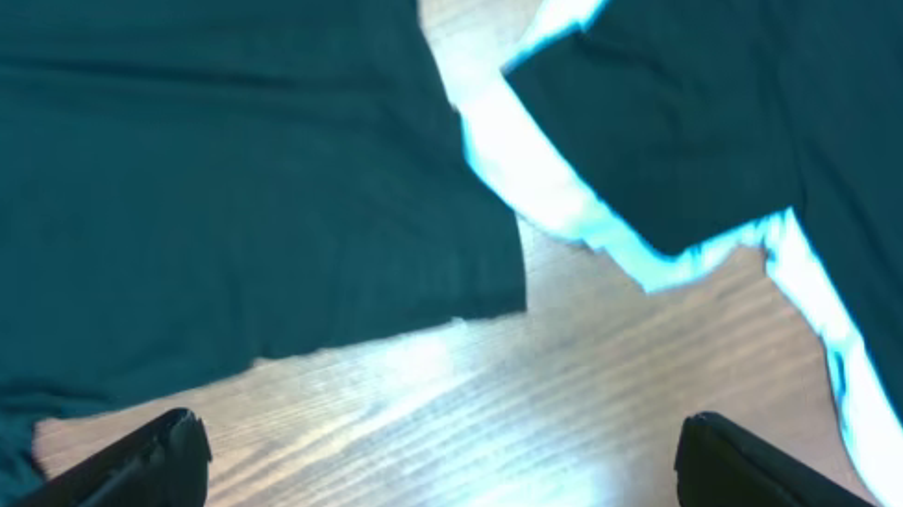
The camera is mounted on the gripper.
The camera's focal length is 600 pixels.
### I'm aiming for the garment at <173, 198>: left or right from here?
Left

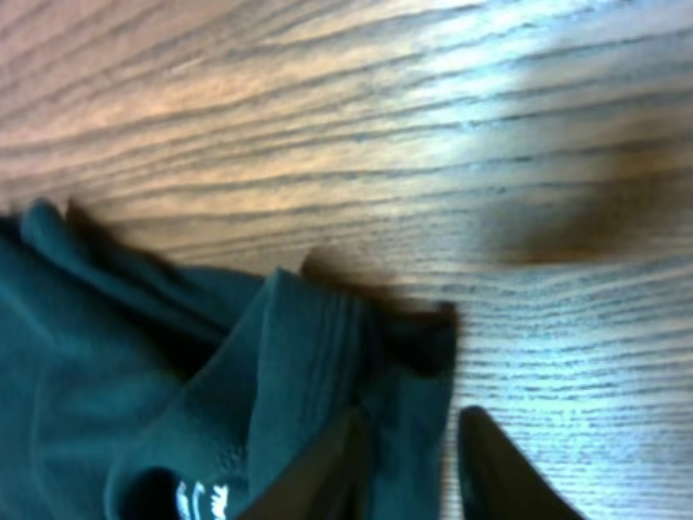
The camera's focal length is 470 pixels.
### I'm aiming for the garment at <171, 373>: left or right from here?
Left

